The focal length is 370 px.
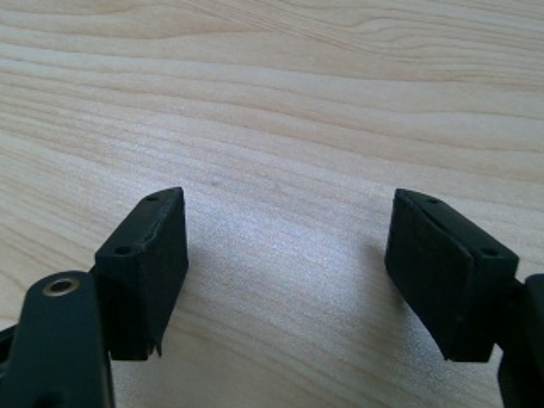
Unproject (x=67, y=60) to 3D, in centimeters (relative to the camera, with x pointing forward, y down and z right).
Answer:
(14.5, -5.8, -8.3)

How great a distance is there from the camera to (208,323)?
3.84 inches

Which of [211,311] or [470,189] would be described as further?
[470,189]

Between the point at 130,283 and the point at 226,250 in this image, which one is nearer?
the point at 130,283

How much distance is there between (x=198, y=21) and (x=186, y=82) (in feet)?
0.124

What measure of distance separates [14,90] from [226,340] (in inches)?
4.87

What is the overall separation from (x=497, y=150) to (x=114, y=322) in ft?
0.427

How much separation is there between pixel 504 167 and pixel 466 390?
7.4cm

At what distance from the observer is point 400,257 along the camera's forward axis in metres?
0.087

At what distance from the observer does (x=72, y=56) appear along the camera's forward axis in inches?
5.76

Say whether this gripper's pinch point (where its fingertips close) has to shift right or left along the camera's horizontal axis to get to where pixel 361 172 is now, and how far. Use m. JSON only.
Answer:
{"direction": "right", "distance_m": 0.025}

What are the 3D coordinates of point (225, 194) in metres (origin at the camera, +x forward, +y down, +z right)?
(0.117, -0.003, -0.015)

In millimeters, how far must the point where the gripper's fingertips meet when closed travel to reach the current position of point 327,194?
17

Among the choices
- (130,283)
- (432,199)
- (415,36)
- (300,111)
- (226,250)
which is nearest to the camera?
(130,283)

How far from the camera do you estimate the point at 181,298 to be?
10.1 cm

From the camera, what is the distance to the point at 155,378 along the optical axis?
3.57 inches

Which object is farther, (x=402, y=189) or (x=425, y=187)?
(x=425, y=187)

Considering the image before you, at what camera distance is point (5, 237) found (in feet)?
0.351

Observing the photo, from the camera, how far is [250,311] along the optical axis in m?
0.100

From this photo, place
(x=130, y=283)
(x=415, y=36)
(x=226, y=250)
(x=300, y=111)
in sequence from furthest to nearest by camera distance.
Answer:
(x=415, y=36), (x=300, y=111), (x=226, y=250), (x=130, y=283)

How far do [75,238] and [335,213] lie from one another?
7.9 centimetres

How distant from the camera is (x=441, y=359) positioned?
3.76 inches

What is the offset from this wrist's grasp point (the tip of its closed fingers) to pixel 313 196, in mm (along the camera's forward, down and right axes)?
(5, -9, 9)

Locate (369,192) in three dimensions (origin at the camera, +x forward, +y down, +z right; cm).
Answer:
(11.9, -0.4, 3.1)

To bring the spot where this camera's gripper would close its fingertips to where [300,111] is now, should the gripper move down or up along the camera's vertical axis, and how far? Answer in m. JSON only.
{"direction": "up", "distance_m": 0.040}

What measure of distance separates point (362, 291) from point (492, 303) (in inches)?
1.56

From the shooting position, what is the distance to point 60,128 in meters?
0.128
